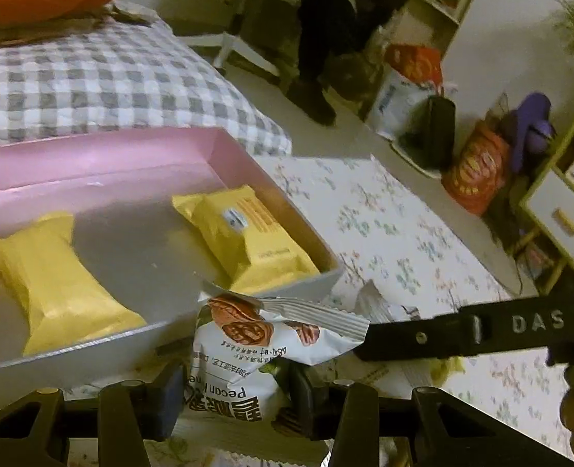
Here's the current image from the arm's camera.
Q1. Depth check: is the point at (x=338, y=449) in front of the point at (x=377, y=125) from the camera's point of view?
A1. yes

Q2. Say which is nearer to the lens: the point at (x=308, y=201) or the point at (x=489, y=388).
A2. the point at (x=489, y=388)

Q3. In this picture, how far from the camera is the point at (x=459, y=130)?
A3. 165 cm

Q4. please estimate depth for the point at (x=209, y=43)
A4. 162 cm

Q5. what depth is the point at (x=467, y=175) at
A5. 143 cm

